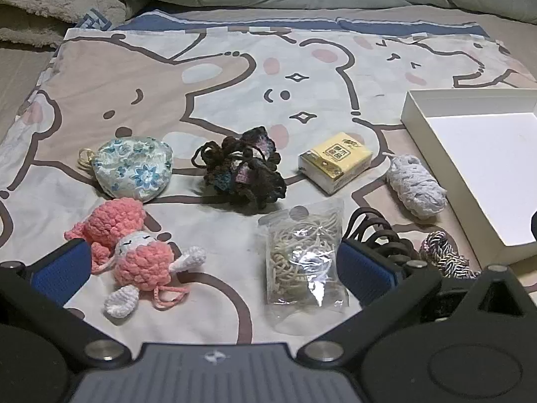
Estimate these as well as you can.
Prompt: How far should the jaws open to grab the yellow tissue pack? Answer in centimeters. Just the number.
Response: 5.4

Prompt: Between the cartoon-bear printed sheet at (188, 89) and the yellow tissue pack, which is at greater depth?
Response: cartoon-bear printed sheet

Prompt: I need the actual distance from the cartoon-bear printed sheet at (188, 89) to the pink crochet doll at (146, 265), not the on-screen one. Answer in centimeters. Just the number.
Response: 32.7

